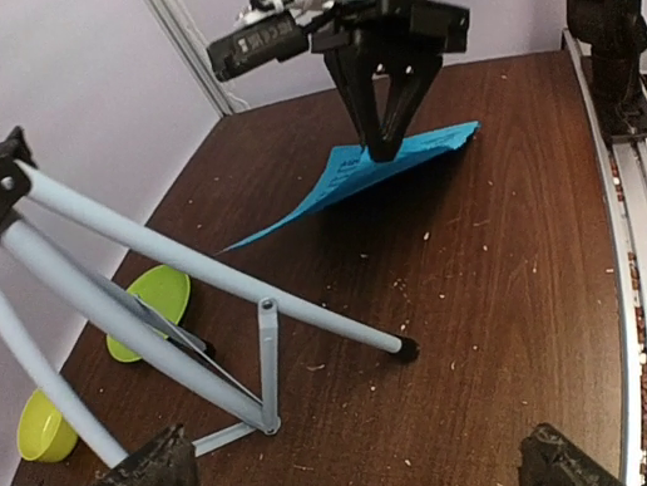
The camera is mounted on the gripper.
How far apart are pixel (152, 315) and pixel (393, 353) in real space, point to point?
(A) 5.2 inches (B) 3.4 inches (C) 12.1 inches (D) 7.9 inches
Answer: D
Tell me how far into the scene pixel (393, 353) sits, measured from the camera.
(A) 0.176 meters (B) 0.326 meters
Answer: B
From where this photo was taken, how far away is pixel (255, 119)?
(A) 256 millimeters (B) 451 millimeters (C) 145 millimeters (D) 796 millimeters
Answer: D
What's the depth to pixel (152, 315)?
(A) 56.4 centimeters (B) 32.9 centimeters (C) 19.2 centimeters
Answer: B
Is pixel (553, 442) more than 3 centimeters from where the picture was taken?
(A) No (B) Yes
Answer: B
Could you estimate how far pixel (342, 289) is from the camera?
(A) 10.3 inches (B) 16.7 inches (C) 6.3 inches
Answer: B
